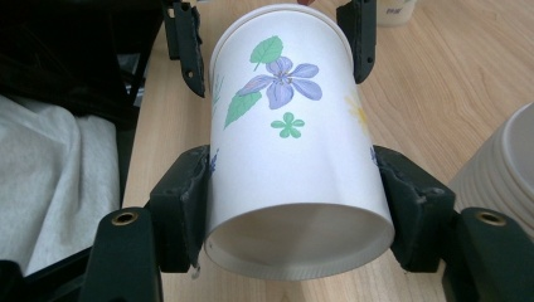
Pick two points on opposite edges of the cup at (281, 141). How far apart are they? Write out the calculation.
Real size ≈ 4.9 cm
Endpoints: (210, 140), (371, 143)
Size in the image = √((371 - 210)² + (143 - 140)²) = 161 px
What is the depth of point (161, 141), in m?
0.27
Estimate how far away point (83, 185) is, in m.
0.25
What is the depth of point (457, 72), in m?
0.27
